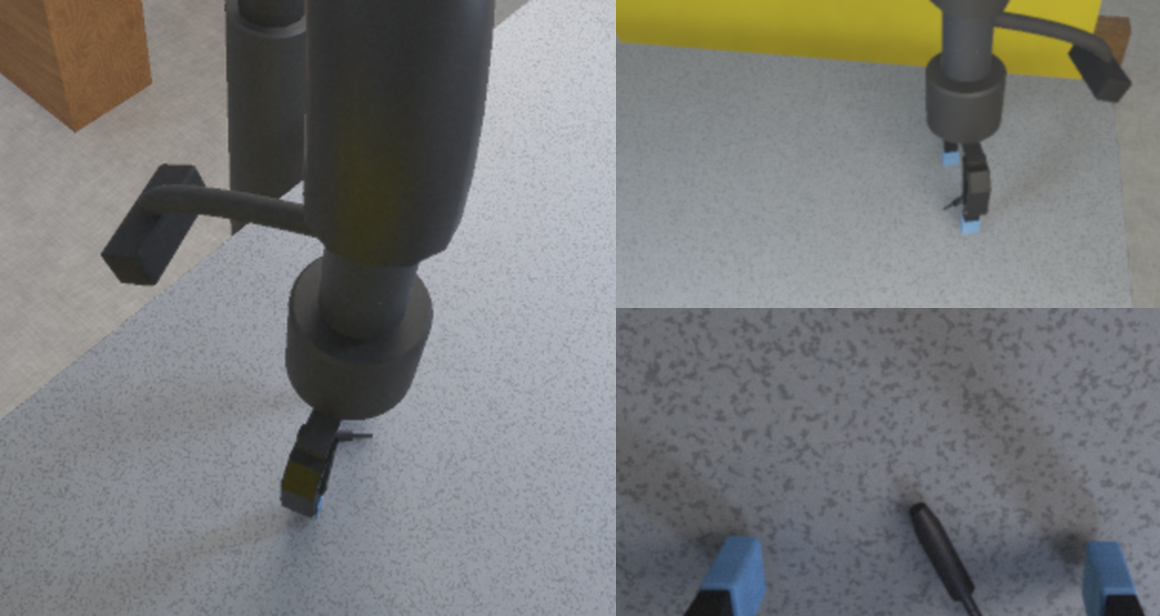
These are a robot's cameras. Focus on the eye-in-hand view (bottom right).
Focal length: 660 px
Find the depth of the spot at <1084, 342>. -> 15.7 cm
Find the depth of the spot at <633, 310>. -> 16.4 cm
Find the depth of the spot at <707, 550>. -> 19.6 cm
Find the depth of the plug at <946, 560>. -> 18.2 cm
Find the depth of the spot at <1035, 612>. -> 19.7 cm
Find the depth of the spot at <1150, 458>. -> 17.0 cm
